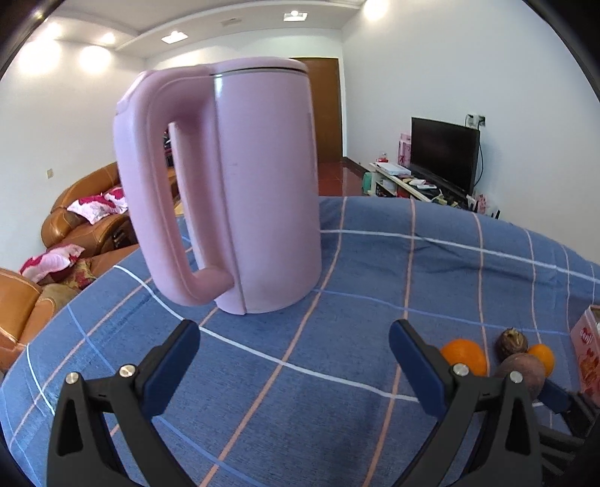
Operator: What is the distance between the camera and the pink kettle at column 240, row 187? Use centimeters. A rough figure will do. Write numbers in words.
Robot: Fifteen centimetres
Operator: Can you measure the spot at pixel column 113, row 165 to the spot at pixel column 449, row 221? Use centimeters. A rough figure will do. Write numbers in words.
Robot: Three hundred fifteen centimetres
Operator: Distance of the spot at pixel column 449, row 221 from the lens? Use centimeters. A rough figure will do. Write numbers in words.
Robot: Twenty-three centimetres
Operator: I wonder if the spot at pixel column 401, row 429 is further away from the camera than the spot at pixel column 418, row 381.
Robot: Yep
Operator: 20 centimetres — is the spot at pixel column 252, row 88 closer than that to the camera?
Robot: Yep
